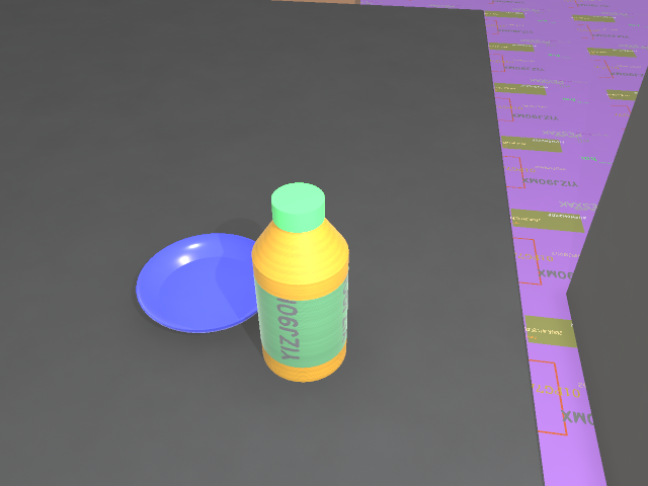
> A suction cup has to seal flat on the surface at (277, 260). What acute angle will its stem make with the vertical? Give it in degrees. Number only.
57
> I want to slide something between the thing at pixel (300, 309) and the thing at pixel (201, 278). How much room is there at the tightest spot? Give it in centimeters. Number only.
1.0
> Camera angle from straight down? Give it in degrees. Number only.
50
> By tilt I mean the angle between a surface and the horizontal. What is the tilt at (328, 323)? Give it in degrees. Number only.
90
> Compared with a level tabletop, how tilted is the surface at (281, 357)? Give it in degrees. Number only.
90
